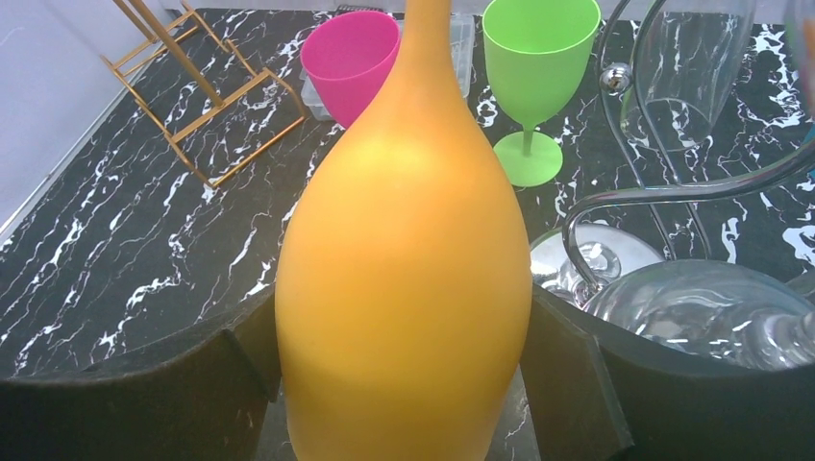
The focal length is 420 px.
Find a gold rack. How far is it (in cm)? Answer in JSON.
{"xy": [154, 29], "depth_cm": 41.9}
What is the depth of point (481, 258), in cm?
9.1
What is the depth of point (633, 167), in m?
0.408
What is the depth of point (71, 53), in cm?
66.0
